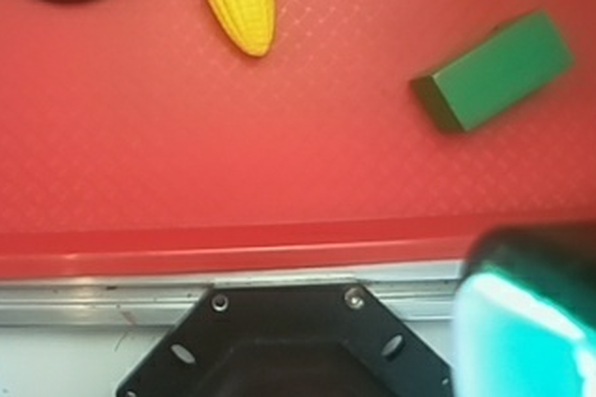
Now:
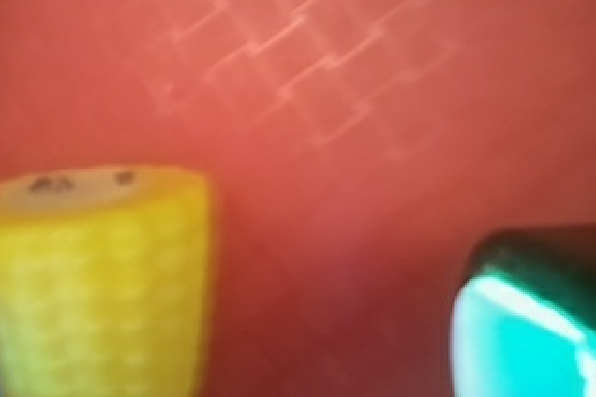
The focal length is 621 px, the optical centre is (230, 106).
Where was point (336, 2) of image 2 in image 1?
out of view
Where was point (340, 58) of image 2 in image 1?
out of view
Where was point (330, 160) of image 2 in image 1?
out of view
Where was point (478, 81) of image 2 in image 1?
out of view
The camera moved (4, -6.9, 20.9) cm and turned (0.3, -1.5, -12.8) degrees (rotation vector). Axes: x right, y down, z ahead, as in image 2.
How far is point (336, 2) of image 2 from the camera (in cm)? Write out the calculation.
Match in image 1: out of view, so can't triangulate
Estimated depth ≈ 9.0 cm
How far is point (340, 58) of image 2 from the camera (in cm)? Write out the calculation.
Match in image 1: out of view, so can't triangulate
Estimated depth ≈ 8.9 cm
